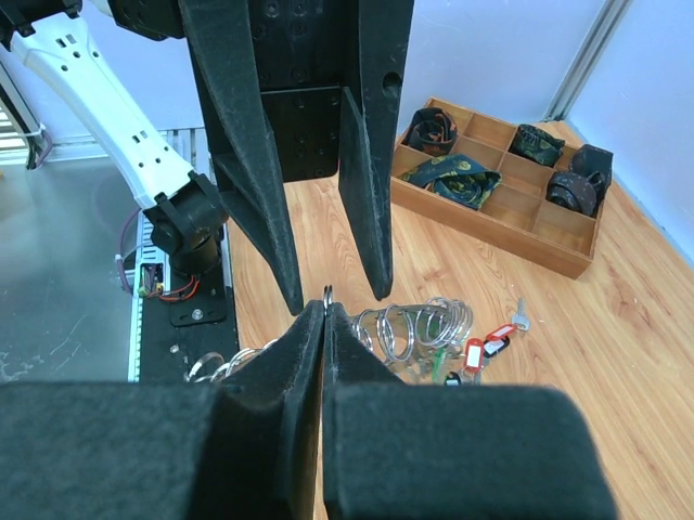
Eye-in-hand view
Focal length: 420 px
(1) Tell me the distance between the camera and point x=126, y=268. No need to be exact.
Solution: 59 cm
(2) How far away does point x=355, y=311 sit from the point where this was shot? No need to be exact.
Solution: 57 cm
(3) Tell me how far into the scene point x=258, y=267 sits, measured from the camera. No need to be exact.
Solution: 61 cm
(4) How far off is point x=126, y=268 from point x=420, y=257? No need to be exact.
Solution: 42 cm
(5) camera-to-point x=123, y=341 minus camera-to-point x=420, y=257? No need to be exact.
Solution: -12 cm
